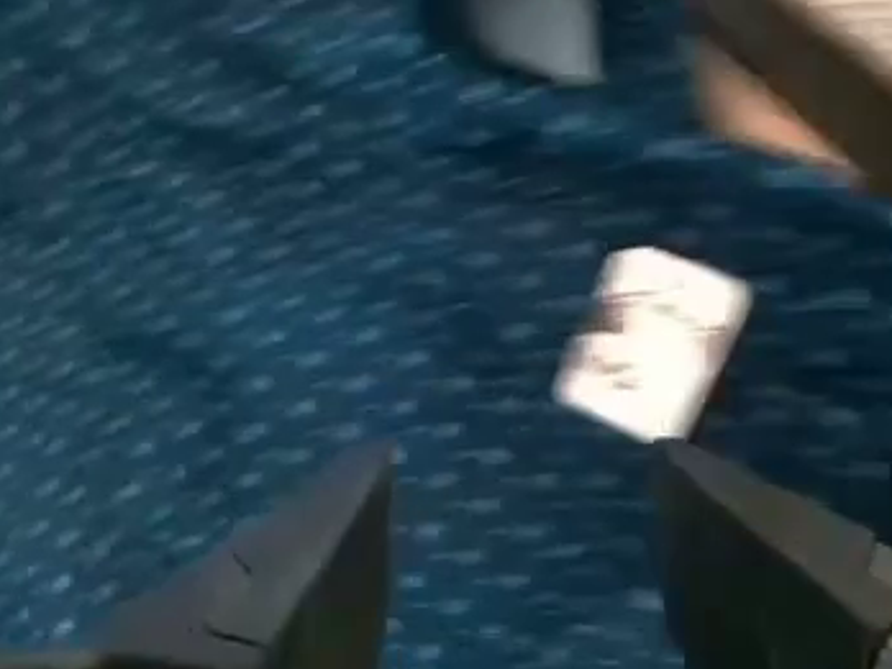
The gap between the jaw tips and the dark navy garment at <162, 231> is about 9.3 inches.
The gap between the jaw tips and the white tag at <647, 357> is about 5.2 inches.
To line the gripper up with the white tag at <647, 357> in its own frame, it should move 1.8 inches to the right and 1.2 inches down.
